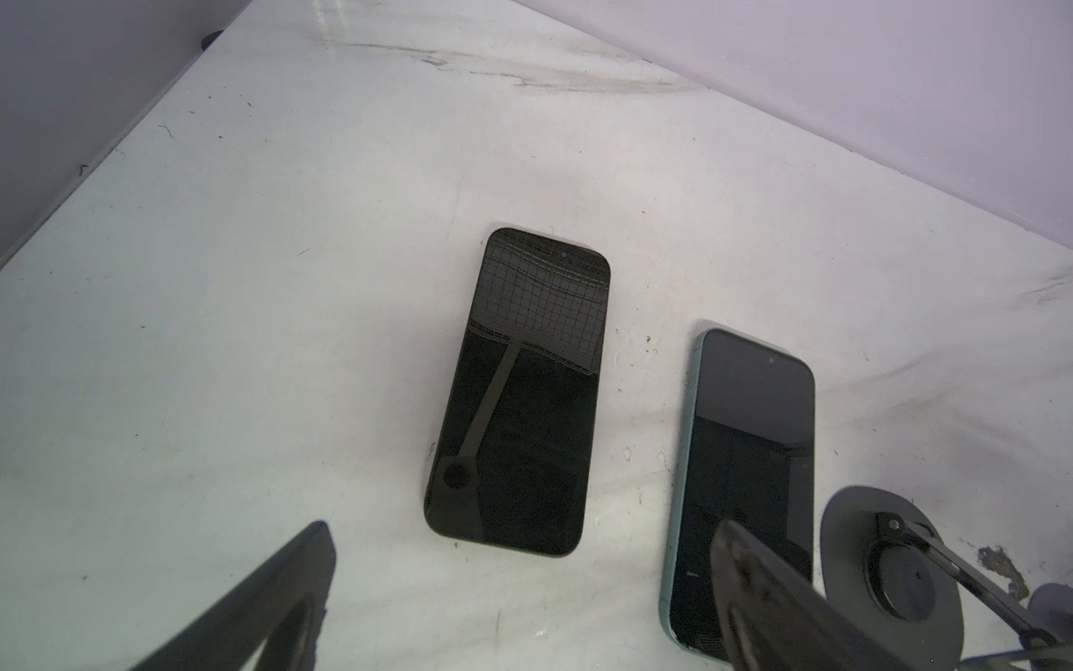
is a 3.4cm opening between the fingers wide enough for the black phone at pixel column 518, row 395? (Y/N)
N
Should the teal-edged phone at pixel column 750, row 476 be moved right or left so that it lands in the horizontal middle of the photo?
left
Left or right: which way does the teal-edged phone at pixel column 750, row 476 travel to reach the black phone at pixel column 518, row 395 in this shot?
left
